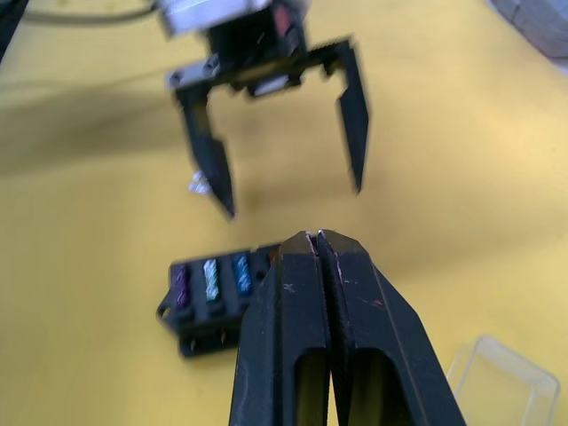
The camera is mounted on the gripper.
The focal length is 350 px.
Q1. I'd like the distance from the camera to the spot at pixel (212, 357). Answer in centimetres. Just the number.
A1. 18.9

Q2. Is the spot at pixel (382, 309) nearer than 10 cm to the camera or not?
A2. yes

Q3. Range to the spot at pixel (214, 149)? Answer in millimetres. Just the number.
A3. 199

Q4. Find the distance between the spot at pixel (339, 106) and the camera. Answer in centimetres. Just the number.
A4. 19.1

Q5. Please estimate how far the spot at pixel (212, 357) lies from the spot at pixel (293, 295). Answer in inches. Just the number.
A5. 5.7

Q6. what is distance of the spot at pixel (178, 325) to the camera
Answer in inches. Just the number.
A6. 6.6

